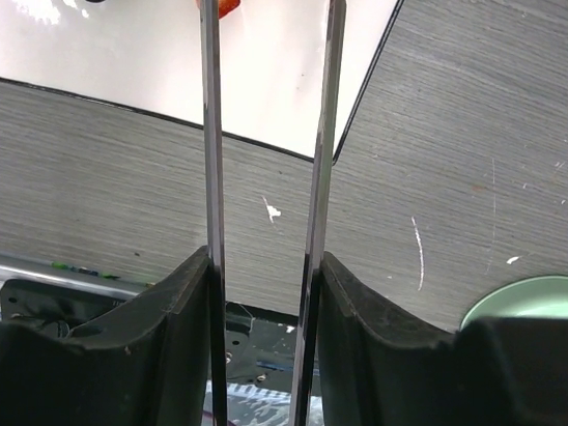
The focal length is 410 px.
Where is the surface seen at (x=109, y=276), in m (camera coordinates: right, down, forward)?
(-0.135, 0.049, 0.308)

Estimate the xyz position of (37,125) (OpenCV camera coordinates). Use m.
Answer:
(-0.143, -0.050, 0.228)

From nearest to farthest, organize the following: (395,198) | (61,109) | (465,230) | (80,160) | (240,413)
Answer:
(61,109)
(80,160)
(395,198)
(465,230)
(240,413)

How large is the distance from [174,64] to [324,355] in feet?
0.504

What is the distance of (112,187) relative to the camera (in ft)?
0.842

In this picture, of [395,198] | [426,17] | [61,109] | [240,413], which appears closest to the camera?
[426,17]

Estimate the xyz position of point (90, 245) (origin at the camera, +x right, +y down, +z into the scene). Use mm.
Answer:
(-140, 23, 287)

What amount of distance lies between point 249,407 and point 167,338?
1.345ft

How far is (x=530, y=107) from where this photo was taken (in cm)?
23.6

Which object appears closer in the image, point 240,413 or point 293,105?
point 293,105

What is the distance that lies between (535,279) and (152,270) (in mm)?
299

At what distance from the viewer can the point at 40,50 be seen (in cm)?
18.5

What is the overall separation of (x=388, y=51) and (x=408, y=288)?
19.3 cm

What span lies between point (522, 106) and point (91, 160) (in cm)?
25.7

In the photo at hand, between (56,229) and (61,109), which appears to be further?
(56,229)

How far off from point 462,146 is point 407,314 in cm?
19.3

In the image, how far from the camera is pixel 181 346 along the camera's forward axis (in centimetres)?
8.5

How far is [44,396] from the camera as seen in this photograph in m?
0.039

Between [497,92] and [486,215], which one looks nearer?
[497,92]

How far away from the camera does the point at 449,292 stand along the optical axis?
33.6 centimetres

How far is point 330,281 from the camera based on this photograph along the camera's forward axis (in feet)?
0.355

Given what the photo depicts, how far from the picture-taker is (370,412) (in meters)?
0.066

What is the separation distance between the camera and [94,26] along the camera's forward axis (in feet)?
0.598
